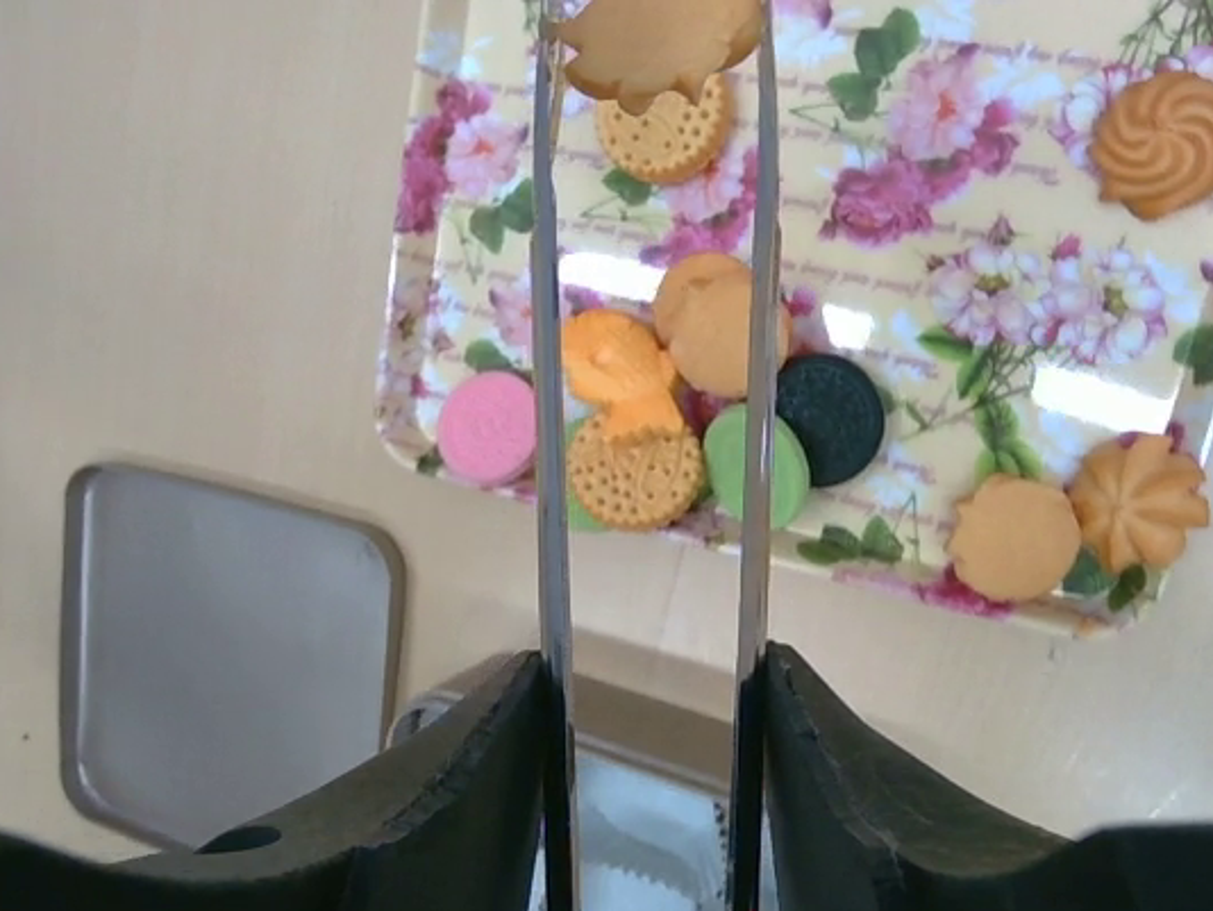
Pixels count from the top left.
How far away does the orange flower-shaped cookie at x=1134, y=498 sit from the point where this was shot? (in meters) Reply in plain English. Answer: The camera is 0.273 m from the orange flower-shaped cookie at x=1134, y=498.
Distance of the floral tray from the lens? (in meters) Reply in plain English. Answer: I'd say 0.291 m.
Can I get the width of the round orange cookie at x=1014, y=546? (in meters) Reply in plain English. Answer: 0.038 m, roughly.
